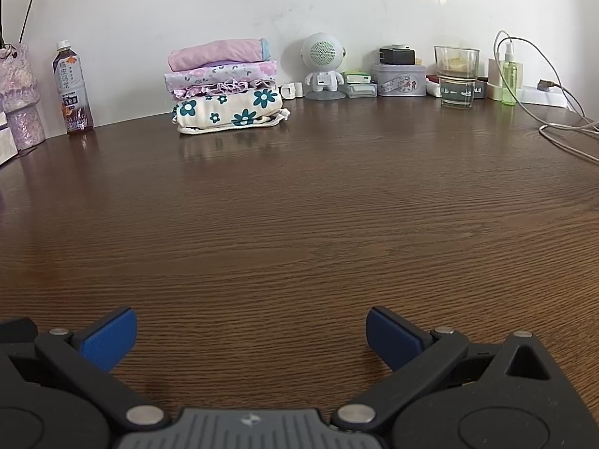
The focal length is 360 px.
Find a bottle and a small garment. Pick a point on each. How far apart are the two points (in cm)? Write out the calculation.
Bottle: at (68, 74), depth ≈ 64.8 cm
Small garment: at (237, 109), depth ≈ 51.2 cm
Offset in the image plane ≈ 39.5 cm
Depth offset = 64.8 - 51.2 = 13.6 cm
Total distance = √(offset in the image plane² + depth offset²) = √(39.5² + 13.6²) = 41.8 cm
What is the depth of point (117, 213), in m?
0.314
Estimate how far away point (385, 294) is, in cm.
18.1
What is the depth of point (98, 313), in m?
0.194
